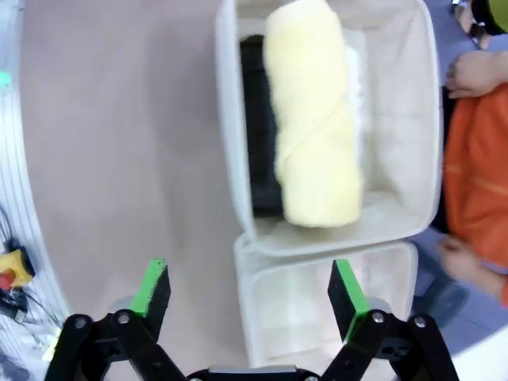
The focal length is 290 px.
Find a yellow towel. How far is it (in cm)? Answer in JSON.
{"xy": [318, 174], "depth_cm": 26.2}
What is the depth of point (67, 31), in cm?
30.0
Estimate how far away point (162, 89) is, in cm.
34.7
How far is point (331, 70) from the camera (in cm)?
23.9
